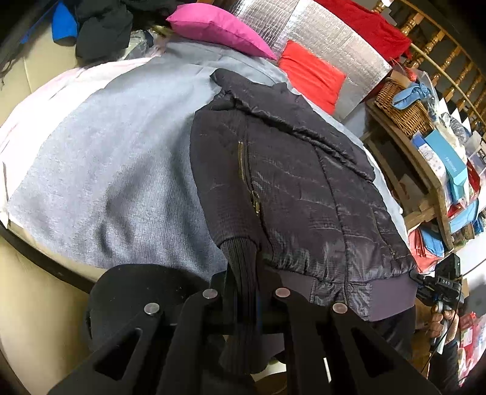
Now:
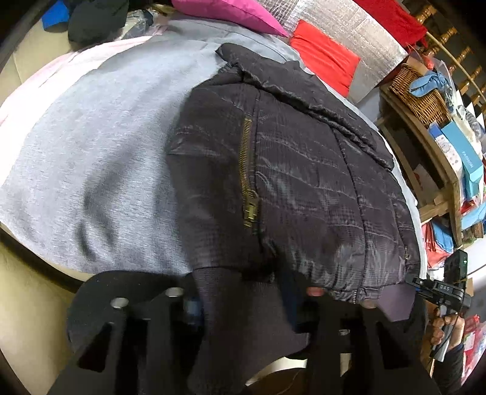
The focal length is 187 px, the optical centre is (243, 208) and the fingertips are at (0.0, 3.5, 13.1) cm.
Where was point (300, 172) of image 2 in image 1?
[285, 186]
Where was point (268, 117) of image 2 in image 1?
[257, 140]
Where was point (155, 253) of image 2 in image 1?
[166, 249]
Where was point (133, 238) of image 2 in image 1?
[148, 237]
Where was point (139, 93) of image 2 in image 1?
[147, 117]
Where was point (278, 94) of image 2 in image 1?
[266, 118]
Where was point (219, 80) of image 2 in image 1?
[214, 106]
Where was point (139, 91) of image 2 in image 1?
[147, 115]
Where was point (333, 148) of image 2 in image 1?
[314, 165]
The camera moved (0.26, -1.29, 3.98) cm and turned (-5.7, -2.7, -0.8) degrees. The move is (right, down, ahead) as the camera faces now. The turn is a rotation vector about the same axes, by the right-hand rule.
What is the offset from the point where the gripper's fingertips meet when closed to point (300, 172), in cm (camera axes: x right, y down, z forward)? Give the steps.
Match in image 1: (285, 186)
Lens distortion: small
With the camera's turn undone = (285, 186) rotated by (5.7, 2.7, 0.8) degrees = (296, 167)
Shift in y = 167 - 172 = -5 px, too small to triangulate
Depth ≈ 18.9 cm
Right of the camera ≈ 6.1 cm
Down from the camera ≈ -3.8 cm
Offset = (right, down, depth) - fingertips = (6.1, -3.8, 18.9) - (0.0, 3.5, 13.1) = (6.1, -7.3, 5.8) cm
Between the fingers? no
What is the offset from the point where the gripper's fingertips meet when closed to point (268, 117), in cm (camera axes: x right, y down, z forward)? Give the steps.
Match in image 1: (257, 140)
Lens distortion: small
With the camera's turn undone = (257, 140) rotated by (5.7, 2.7, 0.8) degrees = (268, 118)
Shift in y = 118 - 117 = 1 px, too small to triangulate
Depth ≈ 22.1 cm
Right of the camera ≈ 3.3 cm
Down from the camera ≈ -11.9 cm
Offset = (right, down, depth) - fingertips = (3.3, -11.9, 22.1) - (0.0, 3.5, 13.1) = (3.3, -15.4, 9.0) cm
Between the fingers? no
